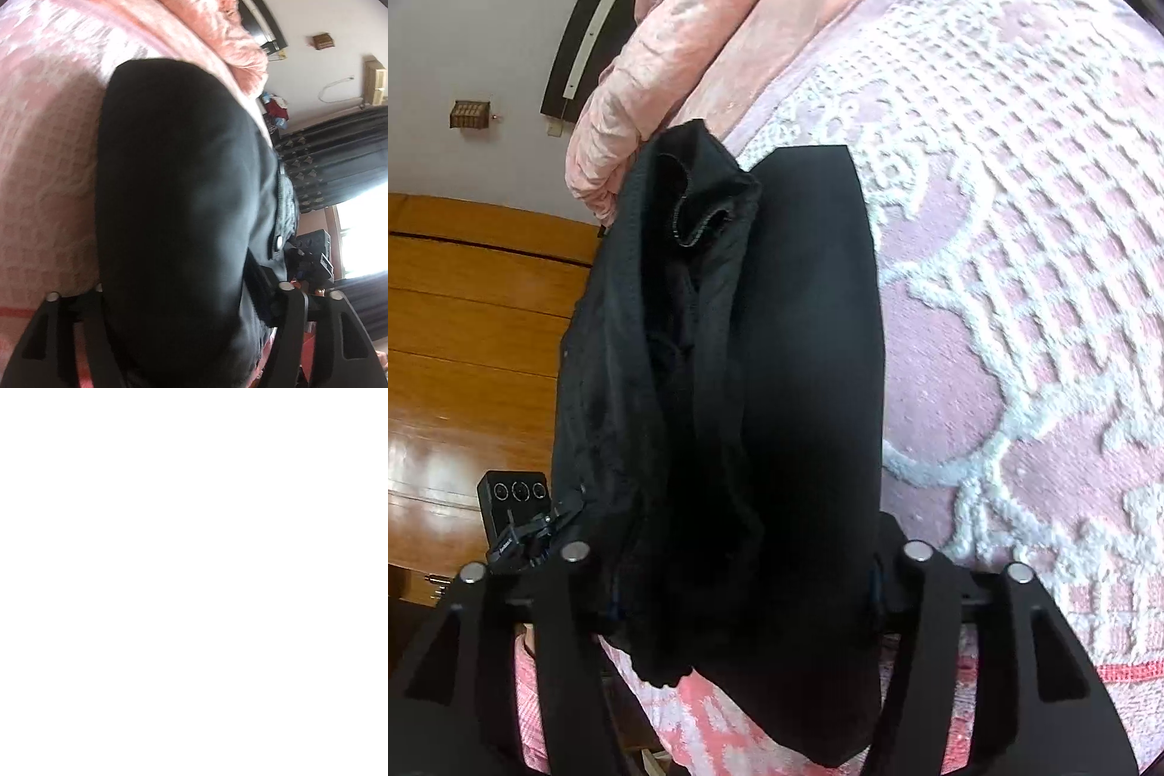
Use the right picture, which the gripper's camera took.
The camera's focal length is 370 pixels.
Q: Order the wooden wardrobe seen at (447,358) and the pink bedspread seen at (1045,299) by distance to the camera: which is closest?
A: pink bedspread
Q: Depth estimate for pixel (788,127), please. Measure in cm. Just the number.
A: 19.8
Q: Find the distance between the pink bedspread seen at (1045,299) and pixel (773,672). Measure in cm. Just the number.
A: 13.9
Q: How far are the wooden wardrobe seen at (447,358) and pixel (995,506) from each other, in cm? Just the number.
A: 233.2
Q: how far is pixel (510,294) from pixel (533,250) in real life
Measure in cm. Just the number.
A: 34.0
